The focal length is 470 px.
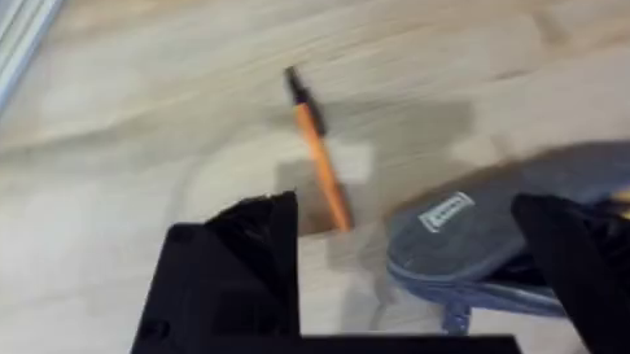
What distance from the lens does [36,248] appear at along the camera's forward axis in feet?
1.361

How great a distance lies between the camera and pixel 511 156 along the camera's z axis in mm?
398

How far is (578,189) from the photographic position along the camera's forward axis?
335 mm

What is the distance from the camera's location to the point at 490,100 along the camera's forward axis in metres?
0.398

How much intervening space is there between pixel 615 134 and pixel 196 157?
0.350m

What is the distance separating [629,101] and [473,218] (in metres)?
0.182

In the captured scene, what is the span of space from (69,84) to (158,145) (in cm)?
9.9

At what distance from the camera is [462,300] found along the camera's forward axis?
0.320 meters

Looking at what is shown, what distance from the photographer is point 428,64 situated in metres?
0.400

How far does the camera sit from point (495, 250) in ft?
1.012

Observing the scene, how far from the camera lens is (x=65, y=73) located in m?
0.414

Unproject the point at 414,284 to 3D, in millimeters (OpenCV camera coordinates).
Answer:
(72, 78, 346)

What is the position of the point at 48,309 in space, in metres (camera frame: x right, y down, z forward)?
(-0.237, 0.118, 0.414)

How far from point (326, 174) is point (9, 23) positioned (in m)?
0.301

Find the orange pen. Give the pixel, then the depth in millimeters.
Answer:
[319,154], 397 millimeters
